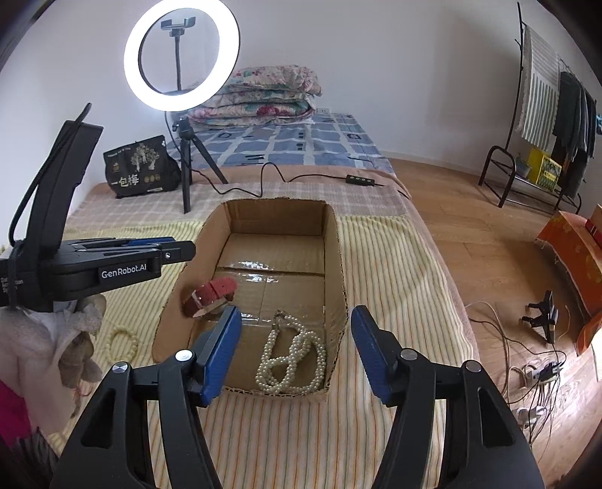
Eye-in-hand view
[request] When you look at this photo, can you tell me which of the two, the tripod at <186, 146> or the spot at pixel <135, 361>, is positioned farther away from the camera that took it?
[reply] The tripod at <186, 146>
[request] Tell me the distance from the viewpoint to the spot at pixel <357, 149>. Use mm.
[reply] 781 mm
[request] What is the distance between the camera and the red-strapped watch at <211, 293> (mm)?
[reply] 228 mm
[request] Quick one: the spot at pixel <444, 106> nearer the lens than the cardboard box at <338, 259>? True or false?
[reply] False
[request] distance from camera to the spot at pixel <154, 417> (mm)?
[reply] 166 mm
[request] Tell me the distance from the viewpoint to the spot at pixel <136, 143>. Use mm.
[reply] 438 mm
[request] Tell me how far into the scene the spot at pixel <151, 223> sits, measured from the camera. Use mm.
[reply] 417 mm
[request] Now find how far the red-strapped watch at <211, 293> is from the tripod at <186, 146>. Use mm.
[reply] 350 mm
